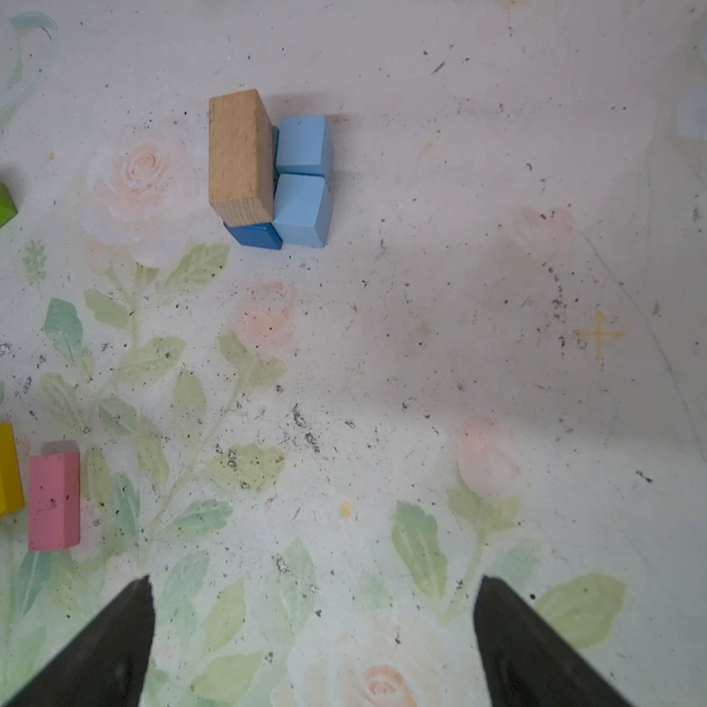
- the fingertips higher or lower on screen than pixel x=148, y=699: higher
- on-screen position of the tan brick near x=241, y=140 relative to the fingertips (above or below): above
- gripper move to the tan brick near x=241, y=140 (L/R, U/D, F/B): 3.8 centimetres to the left, then 9.6 centimetres up, then 18.9 centimetres forward
